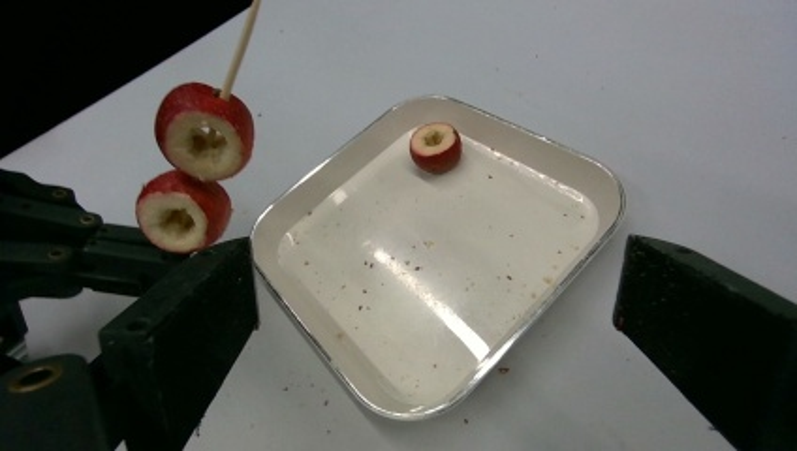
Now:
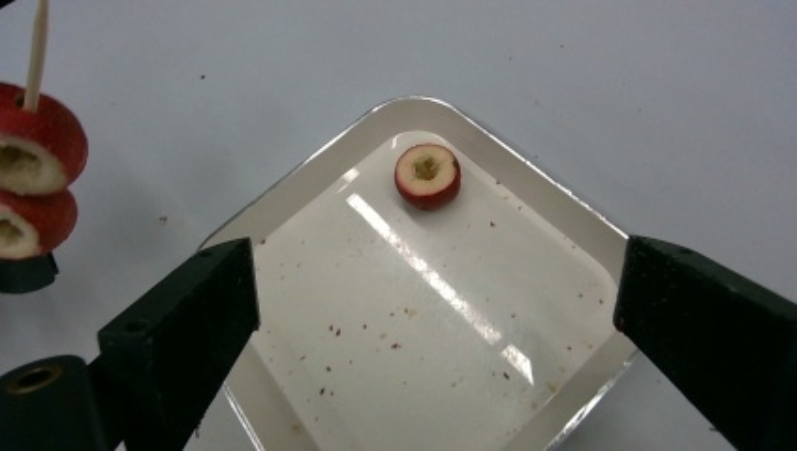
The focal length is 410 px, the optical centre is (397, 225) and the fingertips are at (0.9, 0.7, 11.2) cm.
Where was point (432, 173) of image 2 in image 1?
[438, 141]
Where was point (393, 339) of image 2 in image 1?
[416, 263]
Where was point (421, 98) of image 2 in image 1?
[428, 96]
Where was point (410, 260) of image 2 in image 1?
[426, 209]
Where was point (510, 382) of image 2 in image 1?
[512, 281]
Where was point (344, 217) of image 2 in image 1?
[372, 187]
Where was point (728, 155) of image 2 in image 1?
[678, 109]
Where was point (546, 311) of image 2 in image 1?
[538, 229]
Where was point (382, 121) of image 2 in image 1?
[399, 116]
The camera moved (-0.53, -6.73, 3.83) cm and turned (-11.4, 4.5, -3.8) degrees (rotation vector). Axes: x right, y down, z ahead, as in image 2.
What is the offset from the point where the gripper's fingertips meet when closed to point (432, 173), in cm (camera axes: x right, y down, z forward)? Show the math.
Match in image 1: (438, 141)
Lens distortion: small
With the camera's turn undone = (438, 141) rotated by (11.4, -4.5, 3.8) degrees = (416, 54)
Parallax in y = 54 − 173 = -119 px
Pixels from centre = 54 − 225 = -171 px
Depth = (focal length × move down − pixels from centre × move ahead) / parallax = (410 × (-6.73) − (-171) × 3.83) / (-119) = (-2759.3 − (-654.93)) / (-119) = -2104.37 / (-119) = 17.7 cm
Right of the camera = (x − centre x) × depth / focal length = (432 − 397) × 17.7 / 410 = 1.5 cm
Down from the camera = (y − centre y) × depth / focal length = (173 − 225) × 17.7 / 410 = -2.2 cm
Offset = (right, down, depth) − fingertips = (1.5, -2.2, 17.7) − (0.9, 0.7, 11.2) = (0.6, -2.9, 6.5) cm
Between the fingers? no
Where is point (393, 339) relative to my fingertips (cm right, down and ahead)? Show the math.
Match in image 1: (416, 263)
Lens distortion: small
With the camera's turn undone = (416, 263) rotated by (11.4, -4.5, 3.8) degrees = (384, 181)
Parallax in y = 181 − 339 = -158 px
Pixels from centre = 181 − 225 = -44 px
Depth = (focal length × move down − pixels from centre × move ahead) / parallax = (410 × (-6.73) − (-44) × 3.83) / (-158) = (-2759.3 − (-168.52)) / (-158) = -2590.78 / (-158) = 16.4 cm
Right of the camera = (x − centre x) × depth / focal length = (393 − 397) × 16.4 / 410 = -0.2 cm
Down from the camera = (y − centre y) × depth / focal length = (339 − 225) × 16.4 / 410 = 4.6 cm
Offset = (right, down, depth) − fingertips = (-0.2, 4.6, 16.4) − (0.9, 0.7, 11.2) = (-1.1, 3.9, 5.2) cm
Between the fingers? no
